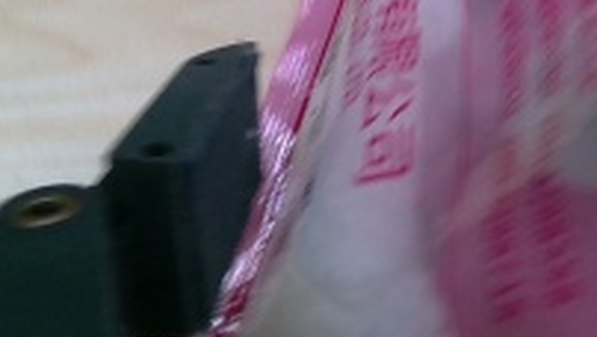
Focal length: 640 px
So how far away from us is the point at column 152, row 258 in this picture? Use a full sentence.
The point at column 152, row 258 lies at roughly 0.077 m from the camera.

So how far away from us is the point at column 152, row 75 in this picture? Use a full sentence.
The point at column 152, row 75 lies at roughly 0.151 m from the camera.

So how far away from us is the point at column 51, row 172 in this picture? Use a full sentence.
The point at column 51, row 172 lies at roughly 0.136 m from the camera.

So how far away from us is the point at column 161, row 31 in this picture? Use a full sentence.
The point at column 161, row 31 lies at roughly 0.159 m from the camera.

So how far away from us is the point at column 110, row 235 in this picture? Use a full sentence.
The point at column 110, row 235 lies at roughly 0.073 m from the camera.

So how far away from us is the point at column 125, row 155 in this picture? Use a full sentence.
The point at column 125, row 155 lies at roughly 0.075 m from the camera.

